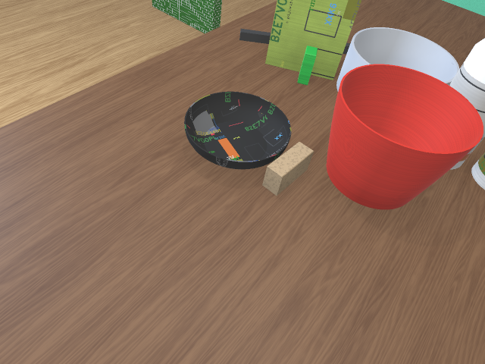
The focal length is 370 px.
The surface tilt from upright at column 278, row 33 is 0°.
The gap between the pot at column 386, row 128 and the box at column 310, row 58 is 12 centimeters.
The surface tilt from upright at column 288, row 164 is 90°.
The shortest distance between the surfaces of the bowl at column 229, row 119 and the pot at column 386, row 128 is 4 centimeters.
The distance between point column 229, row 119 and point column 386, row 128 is 21 centimeters.
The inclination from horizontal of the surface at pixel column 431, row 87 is 85°.
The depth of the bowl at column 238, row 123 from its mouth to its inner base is 3 centimeters.
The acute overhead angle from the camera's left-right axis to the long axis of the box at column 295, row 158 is 48°.
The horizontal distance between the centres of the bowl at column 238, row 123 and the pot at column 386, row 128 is 17 centimeters.
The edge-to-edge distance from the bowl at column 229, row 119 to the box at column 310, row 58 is 12 centimeters.
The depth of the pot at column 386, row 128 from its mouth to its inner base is 11 centimeters.
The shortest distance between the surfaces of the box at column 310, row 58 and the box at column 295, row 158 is 17 centimeters.
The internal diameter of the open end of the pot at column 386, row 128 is 14 centimeters.
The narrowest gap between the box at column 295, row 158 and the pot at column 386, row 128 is 2 centimeters.
